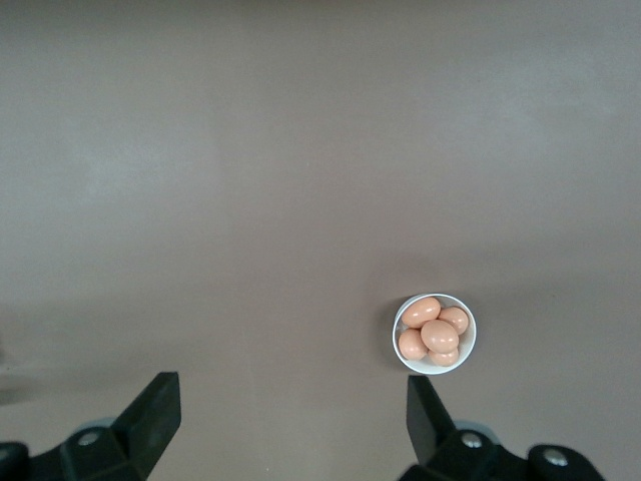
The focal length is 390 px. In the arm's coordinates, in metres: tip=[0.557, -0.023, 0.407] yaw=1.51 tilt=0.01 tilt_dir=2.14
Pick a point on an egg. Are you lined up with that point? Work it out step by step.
Egg: at (422, 311)
Where the gripper would land: (310, 252)
Offset right in the picture ≈ 0.156 m
Offset up in the picture ≈ -0.082 m
Picture right, in the arm's axes = (cos(yaw), sin(yaw)) = (cos(1.51), sin(1.51)) = (0.061, 0.998)
Picture up, in the arm's axes = (-sin(yaw), cos(yaw)) = (-0.998, 0.061)
Move = offset right · picture right + offset up · picture up = 0.156 · (0.061, 0.998) + (-0.082) · (-0.998, 0.061) = (0.091, 0.151) m
Target = tip + move = (0.557, -0.023) + (0.091, 0.151) = (0.648, 0.128) m
Distance to move = √(0.091² + 0.151²) = 0.176 m
Lined up (within 0.02 m)? 0.176 ≥ 0.02, so no
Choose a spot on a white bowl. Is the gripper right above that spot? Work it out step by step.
White bowl: at (424, 366)
Where the gripper would land: (310, 252)
Offset right in the picture ≈ 0.160 m
Offset up in the picture ≈ -0.163 m
Picture right, in the arm's axes = (cos(yaw), sin(yaw)) = (cos(1.51), sin(1.51)) = (0.061, 0.998)
Picture up, in the arm's axes = (-sin(yaw), cos(yaw)) = (-0.998, 0.061)
Move = offset right · picture right + offset up · picture up = 0.160 · (0.061, 0.998) + (-0.163) · (-0.998, 0.061) = (0.172, 0.150) m
Target = tip + move = (0.557, -0.023) + (0.172, 0.150) = (0.729, 0.127) m
Distance to move = √(0.172² + 0.150²) = 0.228 m
Lined up (within 0.02 m)? 0.228 ≥ 0.02, so no
